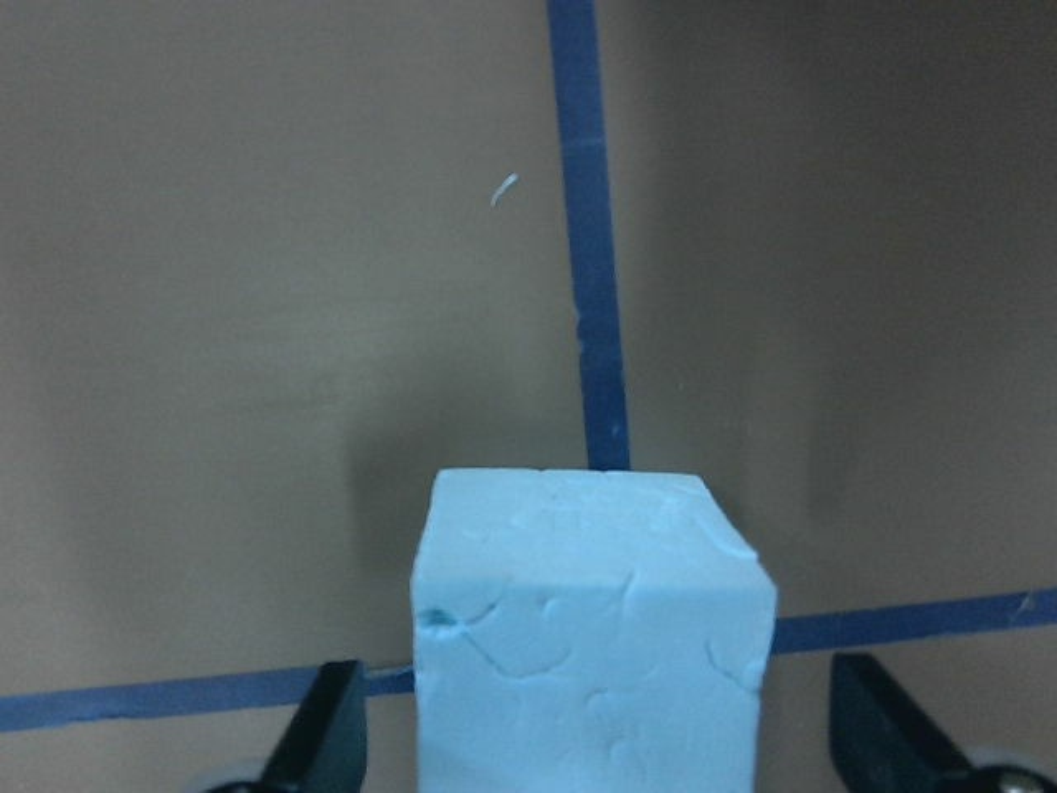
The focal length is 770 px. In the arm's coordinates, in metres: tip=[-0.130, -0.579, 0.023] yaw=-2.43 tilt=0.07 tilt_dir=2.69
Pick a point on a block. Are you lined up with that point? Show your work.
Block: at (590, 636)
Where the gripper would land: (592, 674)
Offset right in the picture ≈ -0.003 m
Offset up in the picture ≈ 0.025 m
Picture right, in the arm's axes = (cos(yaw), sin(yaw)) = (cos(-2.43), sin(-2.43)) = (-0.757, -0.653)
Picture up, in the arm's axes = (-sin(yaw), cos(yaw)) = (0.653, -0.757)
Move = offset right · picture right + offset up · picture up = -0.003 · (-0.757, -0.653) + 0.025 · (0.653, -0.757) = (0.019, -0.017) m
Target = tip + move = (-0.130, -0.579) + (0.019, -0.017) = (-0.111, -0.596) m
Distance to move = √(0.019² + (-0.017)²) = 0.025 m
Lined up (within 0.02 m)? 0.025 ≥ 0.02, so no
